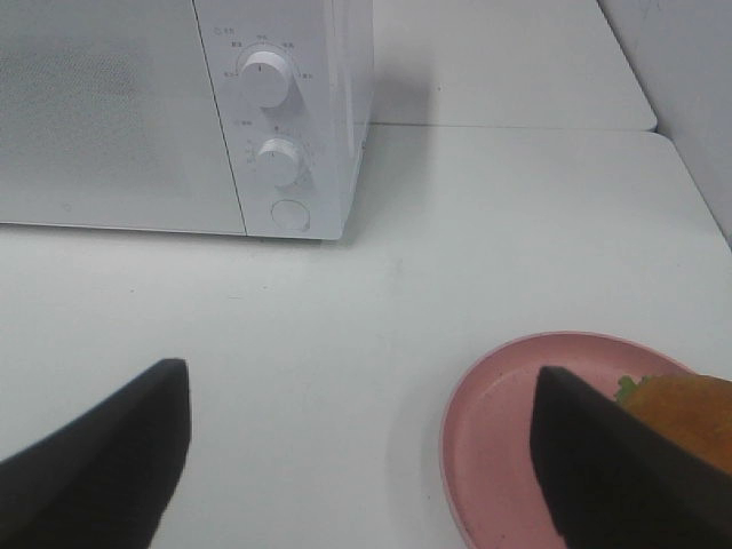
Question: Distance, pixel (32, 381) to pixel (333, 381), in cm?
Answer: about 24.9 cm

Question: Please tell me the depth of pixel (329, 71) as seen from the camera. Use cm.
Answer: about 42.6 cm

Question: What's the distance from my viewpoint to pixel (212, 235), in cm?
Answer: about 58.1 cm

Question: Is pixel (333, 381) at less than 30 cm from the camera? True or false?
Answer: false

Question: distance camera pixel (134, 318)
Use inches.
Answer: about 20.1 in

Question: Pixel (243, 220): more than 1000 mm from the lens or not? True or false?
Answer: false

